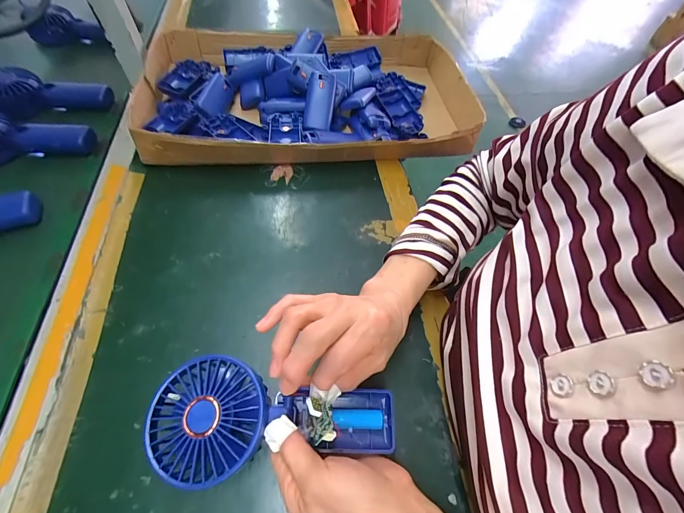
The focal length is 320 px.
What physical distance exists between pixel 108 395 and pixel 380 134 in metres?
0.464

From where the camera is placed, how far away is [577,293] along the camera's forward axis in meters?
0.193

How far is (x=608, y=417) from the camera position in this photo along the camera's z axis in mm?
156

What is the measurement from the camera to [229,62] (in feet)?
2.034

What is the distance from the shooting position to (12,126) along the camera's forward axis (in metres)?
0.464

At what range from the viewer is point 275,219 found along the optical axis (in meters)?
0.429

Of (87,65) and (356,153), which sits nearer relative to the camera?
(356,153)

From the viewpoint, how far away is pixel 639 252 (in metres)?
0.171

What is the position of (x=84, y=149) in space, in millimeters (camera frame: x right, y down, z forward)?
(-383, -159, 477)

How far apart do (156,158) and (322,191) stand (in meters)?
0.236

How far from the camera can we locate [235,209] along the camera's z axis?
0.434 m

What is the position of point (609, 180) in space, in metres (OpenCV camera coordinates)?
(0.167, -0.047, 0.200)

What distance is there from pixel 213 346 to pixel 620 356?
0.323 m

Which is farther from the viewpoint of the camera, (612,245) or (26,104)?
(26,104)

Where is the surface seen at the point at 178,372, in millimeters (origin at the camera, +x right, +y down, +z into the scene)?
(-127, 91, 250)

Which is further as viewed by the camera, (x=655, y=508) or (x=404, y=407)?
(x=404, y=407)

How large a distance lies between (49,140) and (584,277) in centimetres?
66.4

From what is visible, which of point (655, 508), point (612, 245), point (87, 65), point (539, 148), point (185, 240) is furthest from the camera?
point (87, 65)

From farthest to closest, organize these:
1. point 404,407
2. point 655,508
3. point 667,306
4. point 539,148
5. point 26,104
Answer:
point 26,104
point 404,407
point 539,148
point 667,306
point 655,508

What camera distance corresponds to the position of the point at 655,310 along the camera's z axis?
157 millimetres

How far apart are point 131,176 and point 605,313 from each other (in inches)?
20.94

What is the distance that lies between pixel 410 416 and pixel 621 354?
19.0 cm

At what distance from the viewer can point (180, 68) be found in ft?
1.916
